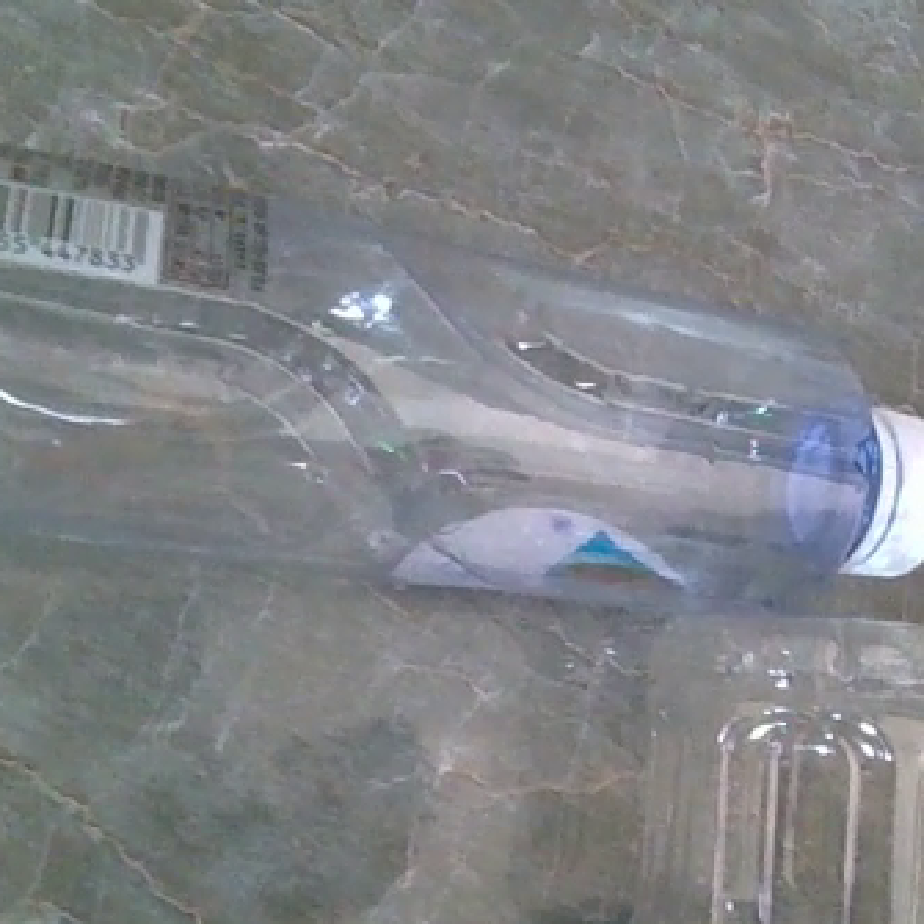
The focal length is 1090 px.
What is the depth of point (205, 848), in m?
0.187
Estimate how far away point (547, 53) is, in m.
0.220
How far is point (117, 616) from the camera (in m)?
0.184
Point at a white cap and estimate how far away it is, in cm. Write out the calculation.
Pixel: (917, 489)
Edge pixels: (889, 576), (920, 419)
Apparent size = sqrt((920 - 889)**2 + (576 - 419)**2) = 160 px
Real size ~ 3.0 cm
Distance from the camera = focal length * real size / apparent size = 1090 * 3.0 / 160 = 20.4 cm
